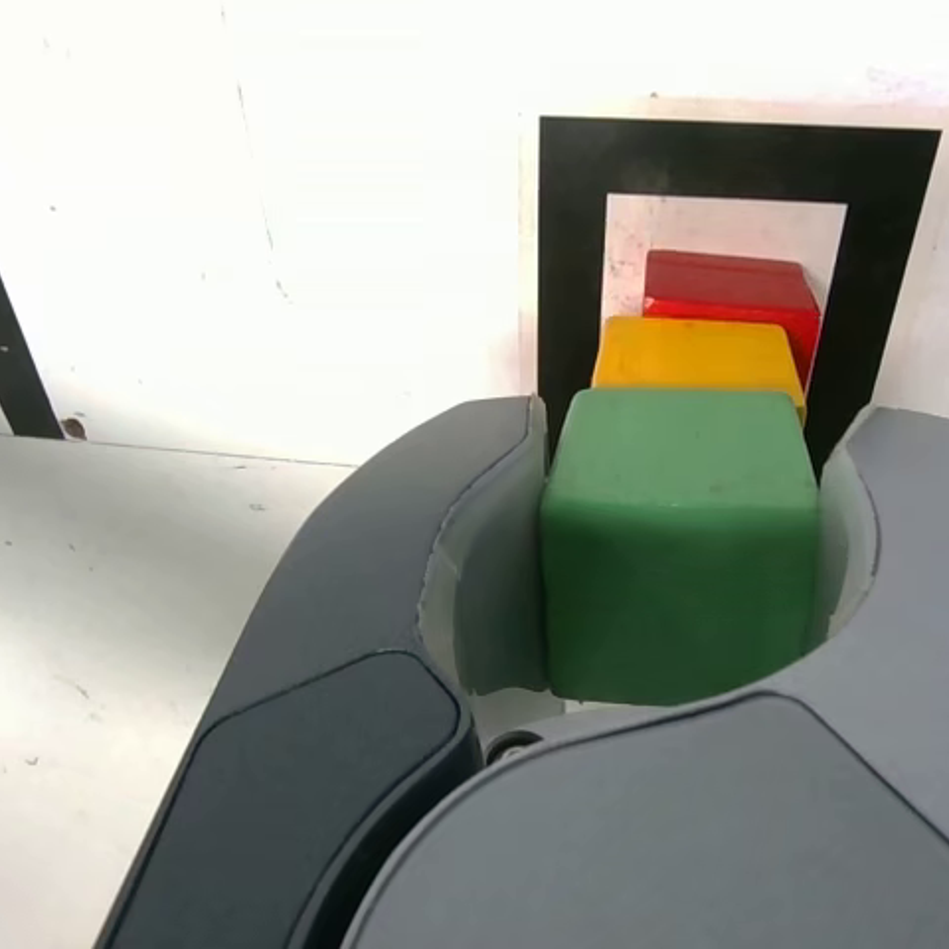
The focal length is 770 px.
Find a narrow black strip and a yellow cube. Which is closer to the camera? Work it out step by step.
Narrow black strip: pixel (24, 390), depth: about 26.1 cm
Yellow cube: pixel (643, 354), depth: about 15.6 cm
Compare the depths: 15.6 < 26.1
Closer: yellow cube
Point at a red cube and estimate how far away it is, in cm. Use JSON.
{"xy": [689, 285], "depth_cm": 18.3}
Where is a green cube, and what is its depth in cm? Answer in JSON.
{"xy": [679, 505], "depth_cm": 10.8}
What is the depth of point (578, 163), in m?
0.198
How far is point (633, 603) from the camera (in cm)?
11.4
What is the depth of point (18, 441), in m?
0.274
